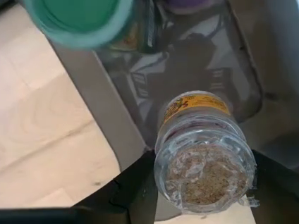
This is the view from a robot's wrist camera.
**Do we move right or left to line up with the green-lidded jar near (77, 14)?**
left

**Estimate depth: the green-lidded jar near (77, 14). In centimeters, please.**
about 9.0 cm

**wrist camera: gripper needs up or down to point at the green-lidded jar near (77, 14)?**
up

